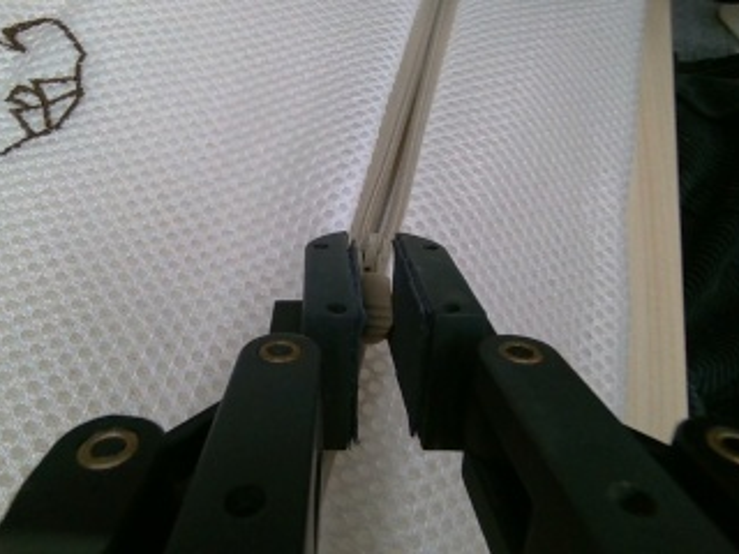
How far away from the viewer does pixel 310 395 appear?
65mm

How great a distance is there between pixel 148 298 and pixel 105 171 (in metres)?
0.041

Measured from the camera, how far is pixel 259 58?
164mm

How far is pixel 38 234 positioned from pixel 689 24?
136.8cm

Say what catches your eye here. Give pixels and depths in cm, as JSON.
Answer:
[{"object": "zipper tape", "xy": [412, 114], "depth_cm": 17.0}]

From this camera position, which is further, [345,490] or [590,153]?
[590,153]

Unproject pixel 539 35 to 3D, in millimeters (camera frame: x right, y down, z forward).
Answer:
(67, -95, 201)

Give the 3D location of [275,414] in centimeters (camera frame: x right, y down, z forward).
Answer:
(-1.2, 1.7, 6.1)

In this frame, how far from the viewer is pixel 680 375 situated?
15.8cm

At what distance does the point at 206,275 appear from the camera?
0.133 m

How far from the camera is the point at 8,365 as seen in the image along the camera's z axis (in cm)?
11.4

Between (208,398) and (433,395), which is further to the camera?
(208,398)

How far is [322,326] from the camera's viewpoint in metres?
0.080

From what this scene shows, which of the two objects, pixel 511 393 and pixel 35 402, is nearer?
pixel 511 393

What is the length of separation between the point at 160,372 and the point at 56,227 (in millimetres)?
49

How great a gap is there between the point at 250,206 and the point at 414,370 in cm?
8.0

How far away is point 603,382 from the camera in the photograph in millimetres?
151

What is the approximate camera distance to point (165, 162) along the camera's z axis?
143 mm
